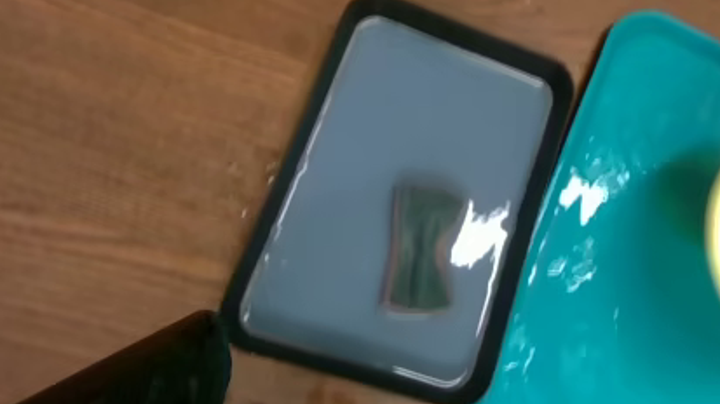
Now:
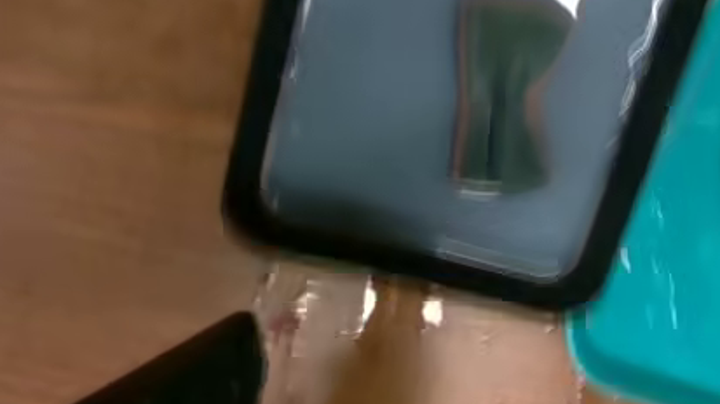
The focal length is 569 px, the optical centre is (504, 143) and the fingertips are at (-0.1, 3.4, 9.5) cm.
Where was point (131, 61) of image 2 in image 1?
[163, 215]
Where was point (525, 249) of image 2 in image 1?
[434, 361]
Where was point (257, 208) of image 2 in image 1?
[237, 324]
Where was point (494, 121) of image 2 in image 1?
[415, 261]
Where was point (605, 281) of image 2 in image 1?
[491, 386]
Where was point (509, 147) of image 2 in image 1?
[425, 279]
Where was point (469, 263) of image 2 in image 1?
[391, 372]
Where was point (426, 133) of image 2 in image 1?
[365, 273]
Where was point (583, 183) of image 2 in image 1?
[474, 308]
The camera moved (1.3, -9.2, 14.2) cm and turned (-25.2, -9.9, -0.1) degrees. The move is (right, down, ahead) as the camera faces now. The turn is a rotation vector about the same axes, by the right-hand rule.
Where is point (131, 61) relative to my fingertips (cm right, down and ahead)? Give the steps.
In image 1: (163, 215)
Lens distortion: small
Corrected for the turn = (163, 215) rotated by (25.2, 9.9, 0.1) degrees = (275, -38)
Shift in x = 275 - 131 = 144 px
Pixels from centre = 275 - 504 = -229 px
Depth = (focal length * move right - pixels from centre * move ahead) / shift = (569 * 1.3 - (-229) * 14.2) / 144 = (739.7 - (-3251.8)) / 144 = 3991.5 / 144 = 27.7 cm
Right of the camera ~ -18.4 cm
Down from the camera ~ -4.0 cm
Offset = (right, down, depth) - fingertips = (-18.4, -4.0, 27.7) - (-0.1, 3.4, 9.5) = (-18.3, -7.4, 18.2) cm
Would closing now pinch that exact spot? no
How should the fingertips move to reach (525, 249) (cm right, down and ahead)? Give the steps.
In image 1: (434, 361)
Lens distortion: small
Corrected for the turn = (434, 361) rotated by (25.2, 9.9, 0.1) degrees = (535, 100)
Shift in y = 100 - 249 = -149 px
Pixels from centre = 100 - 143 = -43 px
Depth = (focal length * move down - pixels from centre * move ahead) / shift = (569 * (-9.2) - (-43) * 14.2) / (-149) = (-5234.8 - (-610.6)) / (-149) = -4624.2 / (-149) = 31.0 cm
Right of the camera = (x - centre x) * depth / focal length = (525 - 504) * 31.0 / 569 = 1.1 cm
Down from the camera = (y - centre y) * depth / focal length = (249 - 143) * 31.0 / 569 = 5.8 cm
Offset = (right, down, depth) - fingertips = (1.1, 5.8, 31.0) - (-0.1, 3.4, 9.5) = (1.2, 2.4, 21.5) cm
Would closing now pinch that exact spot? no
